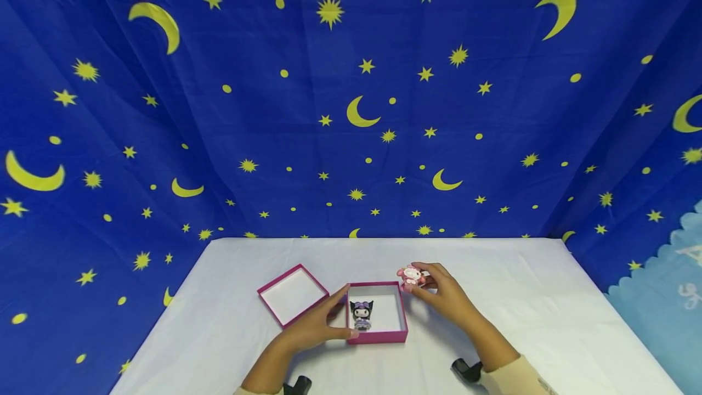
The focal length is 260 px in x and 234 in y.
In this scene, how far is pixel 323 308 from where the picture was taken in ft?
1.669

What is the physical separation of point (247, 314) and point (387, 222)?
0.421m

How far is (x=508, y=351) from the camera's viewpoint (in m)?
0.406

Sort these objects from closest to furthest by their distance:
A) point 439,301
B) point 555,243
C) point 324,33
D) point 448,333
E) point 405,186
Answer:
point 324,33 → point 439,301 → point 448,333 → point 405,186 → point 555,243

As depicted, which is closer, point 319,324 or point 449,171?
point 319,324

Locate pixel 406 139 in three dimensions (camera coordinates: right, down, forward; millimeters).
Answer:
(116, -141, 565)

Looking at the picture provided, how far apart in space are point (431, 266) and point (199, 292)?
552mm

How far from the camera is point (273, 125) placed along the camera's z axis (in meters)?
0.536

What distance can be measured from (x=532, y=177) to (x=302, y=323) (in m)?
0.614

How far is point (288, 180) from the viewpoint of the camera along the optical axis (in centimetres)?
63.6

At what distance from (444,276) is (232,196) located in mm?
530

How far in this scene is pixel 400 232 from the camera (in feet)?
2.458

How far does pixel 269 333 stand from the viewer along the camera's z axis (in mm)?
552

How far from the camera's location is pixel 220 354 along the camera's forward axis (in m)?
0.512

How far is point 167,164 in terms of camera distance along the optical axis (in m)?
0.572

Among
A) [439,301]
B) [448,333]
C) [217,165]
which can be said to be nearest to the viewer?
[439,301]

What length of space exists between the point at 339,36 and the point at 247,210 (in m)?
0.493

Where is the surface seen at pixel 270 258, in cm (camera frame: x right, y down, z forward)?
(-22.8, 18.7, 71.5)

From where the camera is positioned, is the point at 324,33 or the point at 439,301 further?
the point at 439,301

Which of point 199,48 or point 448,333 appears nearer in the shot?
point 199,48

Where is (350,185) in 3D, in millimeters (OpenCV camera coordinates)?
(-7, -34, 655)

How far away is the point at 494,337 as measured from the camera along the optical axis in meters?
0.420

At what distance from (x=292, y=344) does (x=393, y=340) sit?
20.3 cm
